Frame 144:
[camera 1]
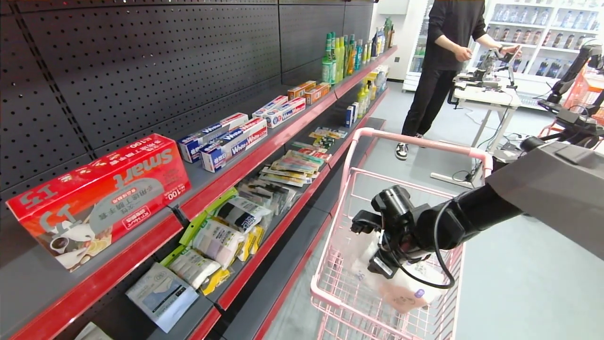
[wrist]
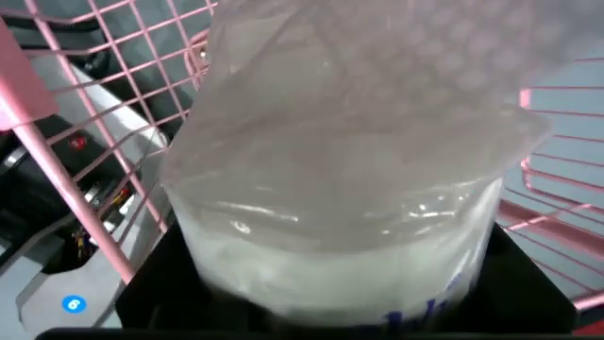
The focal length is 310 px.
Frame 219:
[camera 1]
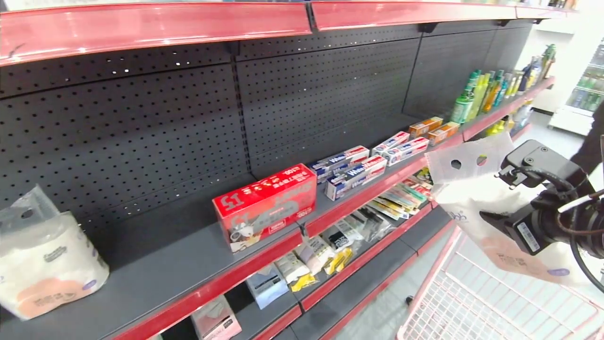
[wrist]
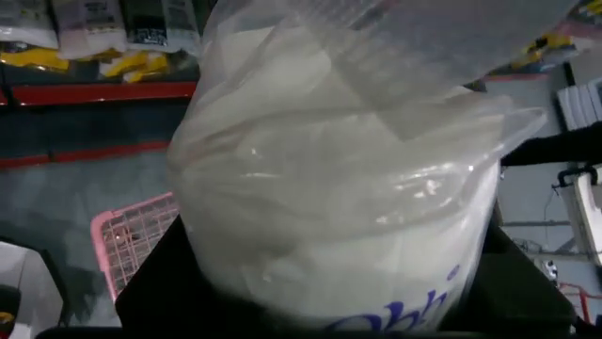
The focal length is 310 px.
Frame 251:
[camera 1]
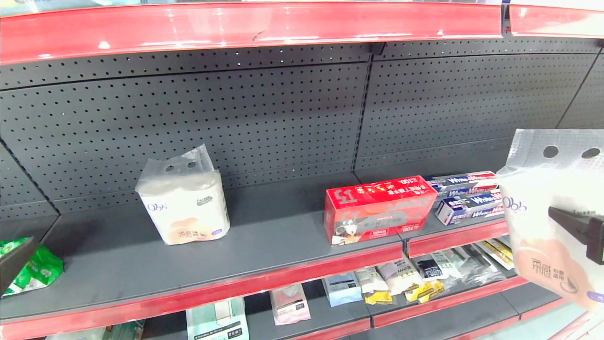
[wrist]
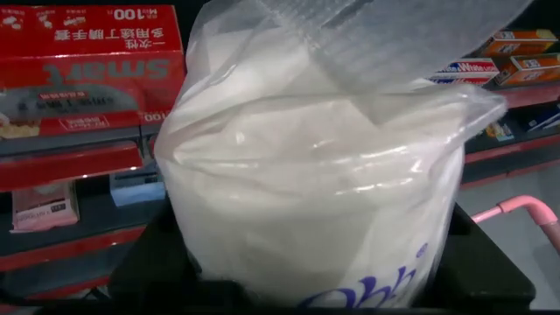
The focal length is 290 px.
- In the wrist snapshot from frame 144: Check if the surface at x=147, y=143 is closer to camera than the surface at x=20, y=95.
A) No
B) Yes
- A
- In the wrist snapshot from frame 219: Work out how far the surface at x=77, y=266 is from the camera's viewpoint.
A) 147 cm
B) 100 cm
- B
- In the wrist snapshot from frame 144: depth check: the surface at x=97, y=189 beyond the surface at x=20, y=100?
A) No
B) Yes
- B
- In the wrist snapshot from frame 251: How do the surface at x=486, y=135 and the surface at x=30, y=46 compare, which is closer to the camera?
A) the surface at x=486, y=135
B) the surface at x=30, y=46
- B
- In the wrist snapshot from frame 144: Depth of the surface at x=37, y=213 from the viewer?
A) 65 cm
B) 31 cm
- A
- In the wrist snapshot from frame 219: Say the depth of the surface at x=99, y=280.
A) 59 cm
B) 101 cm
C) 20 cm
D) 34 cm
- B
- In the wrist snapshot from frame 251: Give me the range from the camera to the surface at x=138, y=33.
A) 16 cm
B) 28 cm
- B
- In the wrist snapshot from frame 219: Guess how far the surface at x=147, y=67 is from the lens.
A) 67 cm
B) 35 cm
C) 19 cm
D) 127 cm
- A
